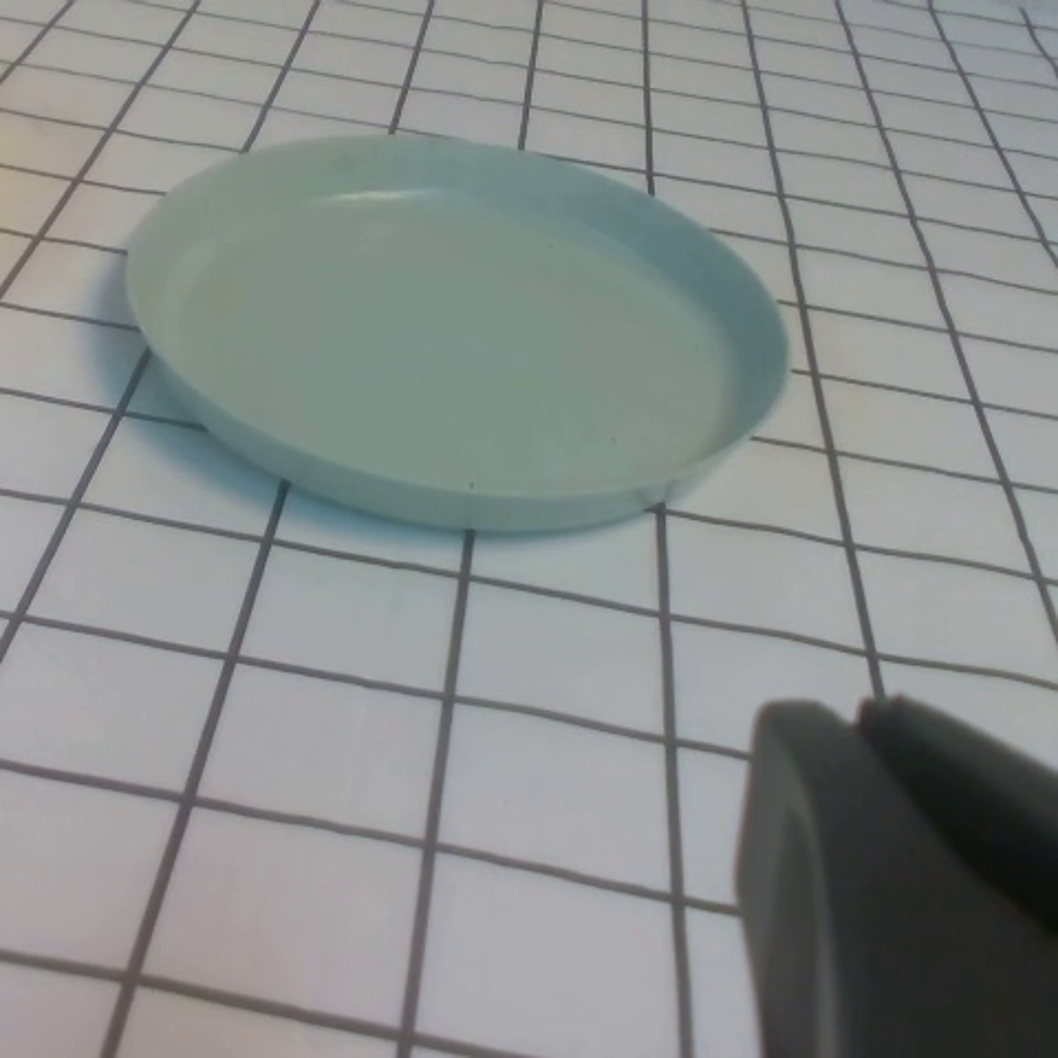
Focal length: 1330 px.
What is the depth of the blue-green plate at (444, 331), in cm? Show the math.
True size: about 18.7 cm
Edge pixels: (129, 286), (783, 384)
Apparent size = sqrt((783 - 129)^2 + (384 - 286)^2) = 661 px
Depth = focal length * true size / apparent size = 1330 * 18.7 / 661 = 37.6 cm
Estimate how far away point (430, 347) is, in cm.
40.1
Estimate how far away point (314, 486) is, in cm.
34.2
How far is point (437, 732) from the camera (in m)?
0.295
